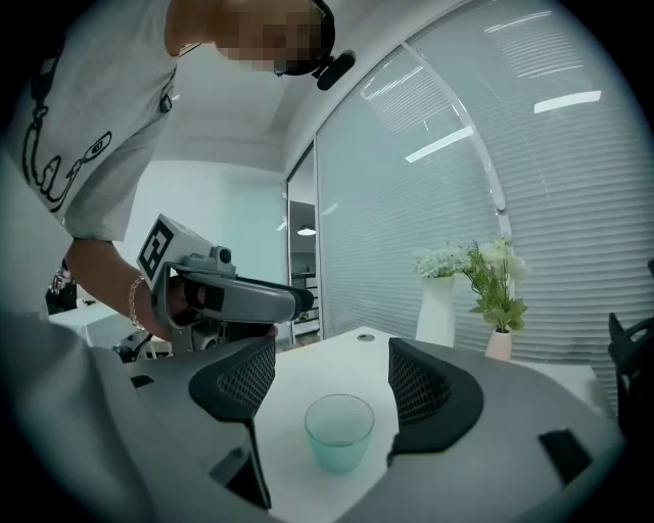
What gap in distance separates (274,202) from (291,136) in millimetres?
1082

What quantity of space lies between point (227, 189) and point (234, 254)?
0.910 meters

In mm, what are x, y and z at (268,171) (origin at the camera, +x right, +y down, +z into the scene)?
(-919, -1383, 2058)

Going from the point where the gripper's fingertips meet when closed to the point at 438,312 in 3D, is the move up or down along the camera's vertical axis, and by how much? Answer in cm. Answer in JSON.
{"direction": "down", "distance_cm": 5.6}

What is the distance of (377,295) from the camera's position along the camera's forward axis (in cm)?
76.3

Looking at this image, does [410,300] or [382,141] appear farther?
[382,141]

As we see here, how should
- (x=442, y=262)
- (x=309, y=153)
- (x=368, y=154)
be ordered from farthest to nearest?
(x=309, y=153)
(x=368, y=154)
(x=442, y=262)

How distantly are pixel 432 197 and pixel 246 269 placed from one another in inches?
78.79

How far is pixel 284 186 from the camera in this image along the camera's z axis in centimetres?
216.7

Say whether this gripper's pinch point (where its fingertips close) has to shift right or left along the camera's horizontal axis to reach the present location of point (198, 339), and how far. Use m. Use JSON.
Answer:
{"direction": "left", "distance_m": 0.126}

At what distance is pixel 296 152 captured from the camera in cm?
170.3

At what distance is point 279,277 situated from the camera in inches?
80.27

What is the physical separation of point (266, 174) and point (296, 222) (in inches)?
34.83

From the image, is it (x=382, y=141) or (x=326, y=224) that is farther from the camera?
(x=326, y=224)

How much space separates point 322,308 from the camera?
123.1 centimetres

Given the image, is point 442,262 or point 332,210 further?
point 332,210

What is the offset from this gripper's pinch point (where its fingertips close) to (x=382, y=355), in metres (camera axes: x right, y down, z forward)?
(0.169, 0.230, 0.296)

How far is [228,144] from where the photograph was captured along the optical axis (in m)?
1.772

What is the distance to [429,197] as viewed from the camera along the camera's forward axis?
1.731 feet

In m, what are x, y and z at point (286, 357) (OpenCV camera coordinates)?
(-0.131, 0.299, 0.426)

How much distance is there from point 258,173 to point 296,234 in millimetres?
1106

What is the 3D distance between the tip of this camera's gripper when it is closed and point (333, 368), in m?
0.353

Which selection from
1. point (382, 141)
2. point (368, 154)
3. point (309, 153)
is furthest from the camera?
point (309, 153)

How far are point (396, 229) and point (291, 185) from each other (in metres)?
2.011

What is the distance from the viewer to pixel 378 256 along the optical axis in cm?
76.3

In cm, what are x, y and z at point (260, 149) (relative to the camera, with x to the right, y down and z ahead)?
(-109.9, -180.0, 202.6)

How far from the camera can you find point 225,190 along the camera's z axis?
1731mm
